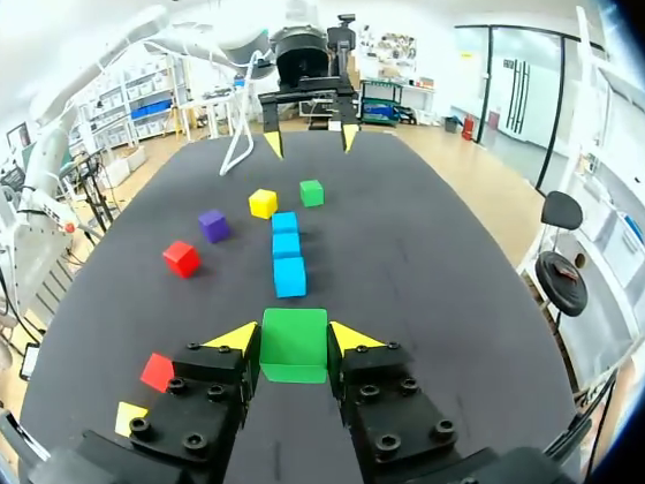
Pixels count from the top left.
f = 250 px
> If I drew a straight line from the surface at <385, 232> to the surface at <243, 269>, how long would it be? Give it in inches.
~7.7 inches
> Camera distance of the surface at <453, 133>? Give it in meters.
~3.758 meters
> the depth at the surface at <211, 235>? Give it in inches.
~11.8 inches
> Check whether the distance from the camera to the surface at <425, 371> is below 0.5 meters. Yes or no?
Yes
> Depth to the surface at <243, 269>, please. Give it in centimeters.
~27.6 centimeters
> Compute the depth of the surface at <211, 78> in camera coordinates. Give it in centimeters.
~307.5 centimeters
